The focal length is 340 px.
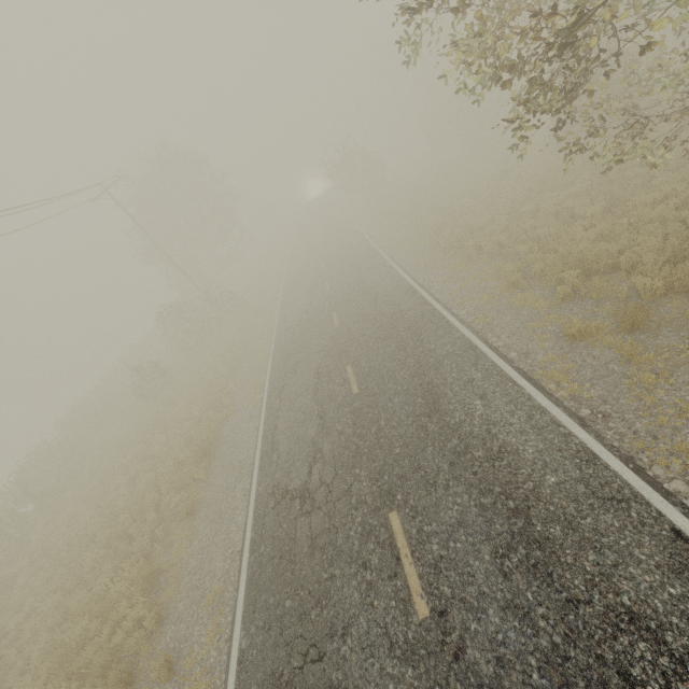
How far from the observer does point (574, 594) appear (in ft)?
14.4

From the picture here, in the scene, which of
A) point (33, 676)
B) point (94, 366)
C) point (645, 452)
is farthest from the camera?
point (94, 366)

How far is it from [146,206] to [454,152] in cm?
2780

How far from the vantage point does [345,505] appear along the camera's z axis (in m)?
7.29

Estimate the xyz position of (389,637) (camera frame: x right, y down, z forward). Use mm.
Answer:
(654, 4291, 5039)

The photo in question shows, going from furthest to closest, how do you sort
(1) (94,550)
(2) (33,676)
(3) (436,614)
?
(1) (94,550)
(2) (33,676)
(3) (436,614)

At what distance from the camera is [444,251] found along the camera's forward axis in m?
15.3

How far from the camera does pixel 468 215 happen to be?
54.4 feet

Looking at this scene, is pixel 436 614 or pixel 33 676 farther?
pixel 33 676

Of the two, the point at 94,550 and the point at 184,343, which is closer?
the point at 94,550

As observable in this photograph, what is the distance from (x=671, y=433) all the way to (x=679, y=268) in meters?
4.17

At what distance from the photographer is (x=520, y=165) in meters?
19.3

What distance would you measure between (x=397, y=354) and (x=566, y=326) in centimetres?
446

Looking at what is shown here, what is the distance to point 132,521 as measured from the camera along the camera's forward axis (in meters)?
11.4

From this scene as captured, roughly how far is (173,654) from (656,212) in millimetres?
15768

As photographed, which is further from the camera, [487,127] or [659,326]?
[487,127]

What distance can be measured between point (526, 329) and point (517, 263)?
9.98 feet

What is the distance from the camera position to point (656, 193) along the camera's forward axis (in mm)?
9977

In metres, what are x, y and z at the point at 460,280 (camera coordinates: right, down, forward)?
(4.28, -2.37, 12.75)

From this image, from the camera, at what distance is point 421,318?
11.7 meters
